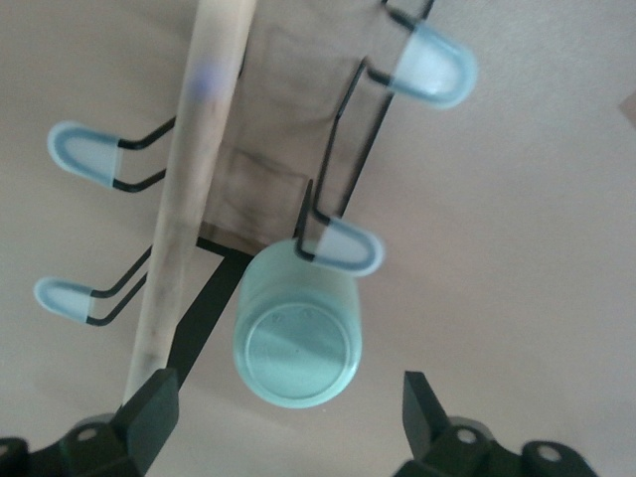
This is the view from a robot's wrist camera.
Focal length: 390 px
gripper to the mint green cup at (296,330) move?? left right up down fwd back
Tell me briefly. Answer: The move is 0.000 m right, 0.020 m up and 0.007 m forward.
